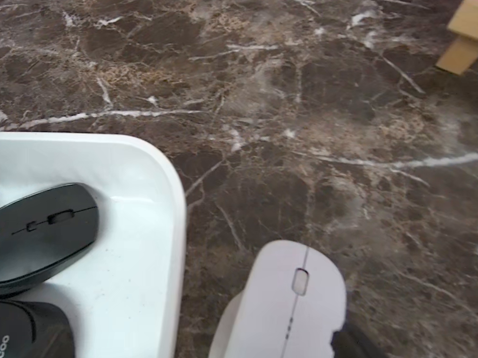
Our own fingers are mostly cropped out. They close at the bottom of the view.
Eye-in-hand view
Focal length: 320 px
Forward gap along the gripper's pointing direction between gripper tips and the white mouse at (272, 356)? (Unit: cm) Approximately 4.7 cm.
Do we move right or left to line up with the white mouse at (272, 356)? Right, that's it.
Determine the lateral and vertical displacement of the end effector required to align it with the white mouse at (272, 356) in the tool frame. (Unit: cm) It's 3.9 cm right and 7.4 cm down.
